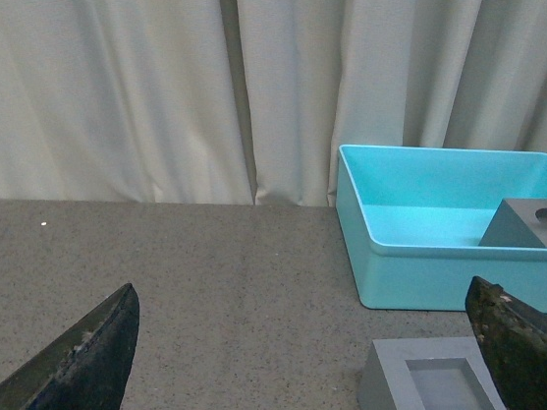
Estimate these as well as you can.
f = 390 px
(1) how about the spot at pixel (119, 181), is it farther than 30 cm from the camera
[1] Yes
[2] No
Solution: [1]
(2) Nearer to camera: the spot at pixel (312, 150), or the spot at pixel (59, 271)?
[1] the spot at pixel (312, 150)
[2] the spot at pixel (59, 271)
Solution: [2]
(3) The spot at pixel (256, 195) — depth?
[1] 125 cm
[2] 62 cm
[3] 44 cm
[4] 88 cm
Solution: [2]
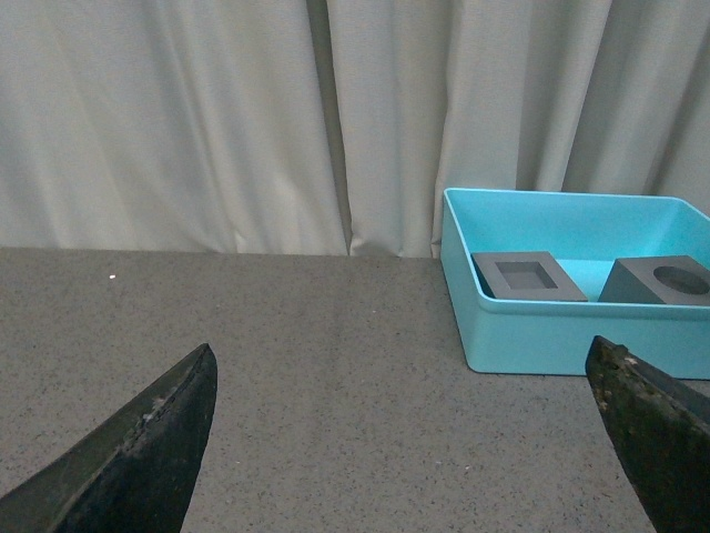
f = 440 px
(4) how about the spot at pixel (54, 406), is it farther than 27 cm from the camera
[1] No
[2] Yes
Solution: [2]
(5) Nearer to camera: the spot at pixel (578, 343), or the spot at pixel (129, 466)?
[1] the spot at pixel (129, 466)
[2] the spot at pixel (578, 343)
Solution: [1]
(6) The spot at pixel (215, 444) — depth?
[1] 38 cm
[2] 78 cm
Solution: [1]
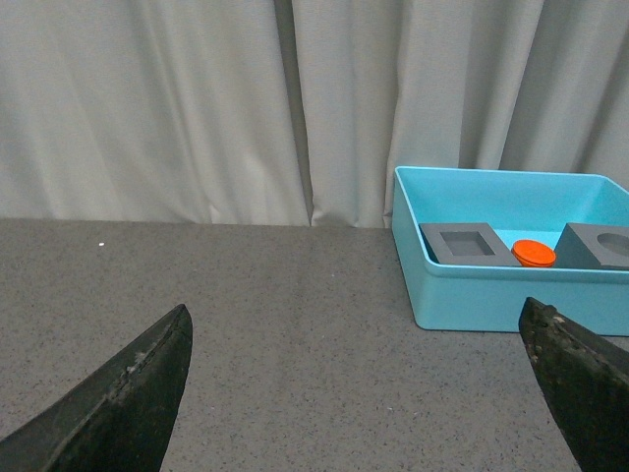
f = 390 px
(7) how about the spot at pixel (327, 194), is it farther than 100 cm from the camera
[1] Yes
[2] No
Solution: [2]
(8) Nearer to camera: the spot at pixel (382, 29), or the spot at pixel (617, 310)?
[1] the spot at pixel (382, 29)
[2] the spot at pixel (617, 310)
Solution: [2]
(9) The spot at pixel (354, 253) — depth?
[1] 82 cm
[2] 58 cm
Solution: [2]
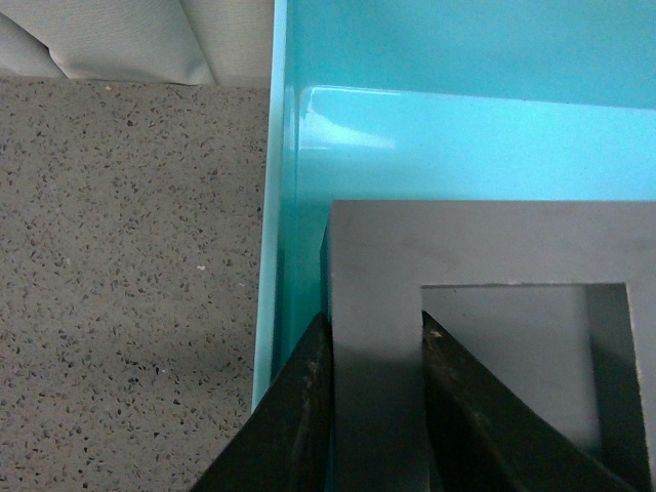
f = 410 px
(10) how about the spot at pixel (603, 192), is it farther than 18 cm from the camera
[1] No
[2] Yes
Solution: [2]
(11) Nearer to camera: the spot at pixel (580, 167), or the spot at pixel (96, 52)?
[1] the spot at pixel (580, 167)
[2] the spot at pixel (96, 52)
Solution: [2]
(12) The spot at pixel (173, 109) — depth?
[1] 23 cm
[2] 49 cm
Solution: [1]
